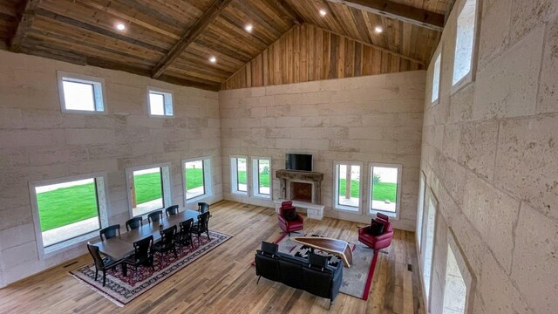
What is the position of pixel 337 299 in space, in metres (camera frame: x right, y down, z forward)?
(1.14, 2.76, 4.42)

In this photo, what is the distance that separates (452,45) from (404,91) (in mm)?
3909

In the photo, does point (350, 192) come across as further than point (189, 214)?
Yes

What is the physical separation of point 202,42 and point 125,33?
6.70 feet

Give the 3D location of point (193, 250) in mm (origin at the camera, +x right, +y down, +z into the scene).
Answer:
(-2303, 2539, 6188)

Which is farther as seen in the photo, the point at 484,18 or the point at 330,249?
the point at 330,249

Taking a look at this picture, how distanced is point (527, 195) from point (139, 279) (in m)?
6.27

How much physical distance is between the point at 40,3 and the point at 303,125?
22.9 ft

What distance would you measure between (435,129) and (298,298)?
4.10 m

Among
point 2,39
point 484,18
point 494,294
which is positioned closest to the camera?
point 494,294

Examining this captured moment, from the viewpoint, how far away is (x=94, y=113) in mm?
6105

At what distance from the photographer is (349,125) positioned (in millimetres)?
7660

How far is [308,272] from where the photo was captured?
14.0 feet

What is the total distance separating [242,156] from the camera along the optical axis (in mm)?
9820

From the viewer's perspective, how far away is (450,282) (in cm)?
267

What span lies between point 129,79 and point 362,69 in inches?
283

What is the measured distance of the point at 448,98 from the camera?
125 inches

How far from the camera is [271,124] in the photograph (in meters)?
8.98

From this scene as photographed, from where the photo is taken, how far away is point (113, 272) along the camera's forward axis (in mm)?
5254

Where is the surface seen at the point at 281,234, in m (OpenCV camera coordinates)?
(0.07, 2.42, 7.16)

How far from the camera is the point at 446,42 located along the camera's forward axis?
11.7 feet

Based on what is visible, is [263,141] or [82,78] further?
[263,141]

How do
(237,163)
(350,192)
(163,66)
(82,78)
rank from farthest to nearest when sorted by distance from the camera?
(237,163), (350,192), (163,66), (82,78)
